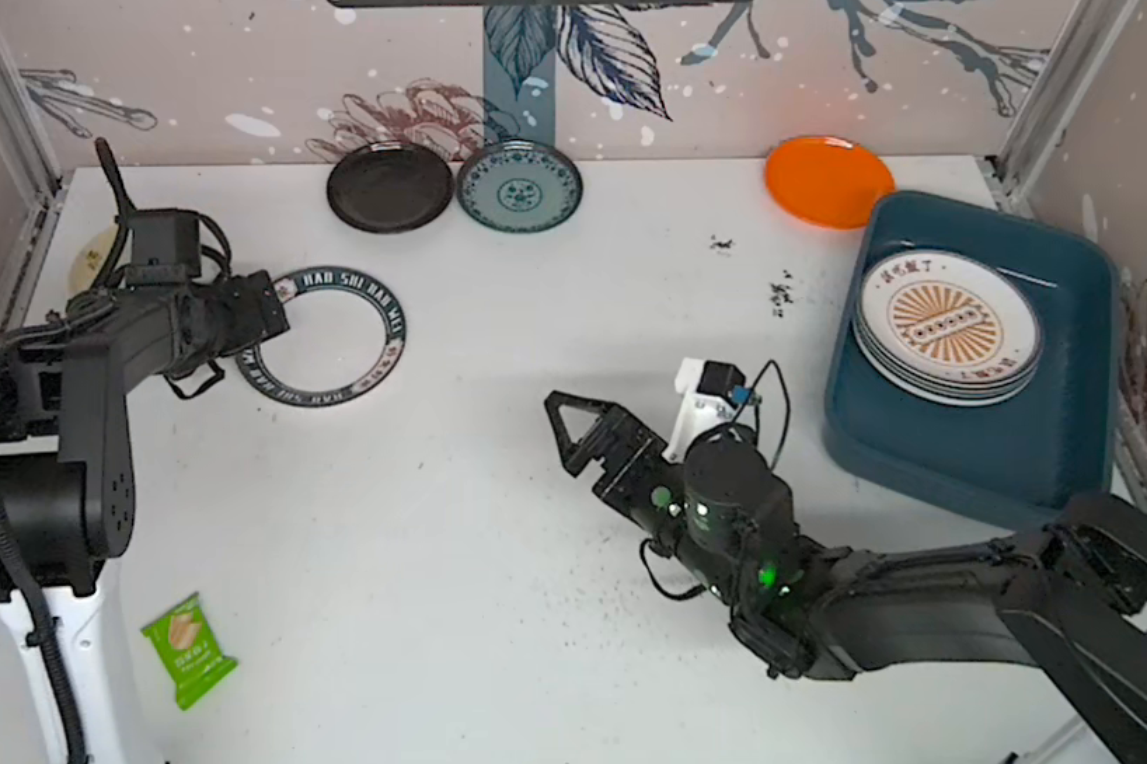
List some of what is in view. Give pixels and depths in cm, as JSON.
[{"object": "black round plate", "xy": [387, 191], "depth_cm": 130.8}, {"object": "small green patterned plate", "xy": [511, 184], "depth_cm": 121.1}, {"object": "green snack packet", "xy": [182, 635], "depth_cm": 86.1}, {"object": "orange plastic plate", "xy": [836, 184], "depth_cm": 120.5}]
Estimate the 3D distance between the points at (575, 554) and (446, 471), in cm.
14.5
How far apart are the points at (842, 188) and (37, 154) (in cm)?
95.6
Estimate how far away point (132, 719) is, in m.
0.65
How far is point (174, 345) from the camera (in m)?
0.77
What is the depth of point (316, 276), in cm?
111.4
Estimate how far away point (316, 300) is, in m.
1.09
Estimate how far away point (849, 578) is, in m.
0.65
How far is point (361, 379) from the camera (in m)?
1.03
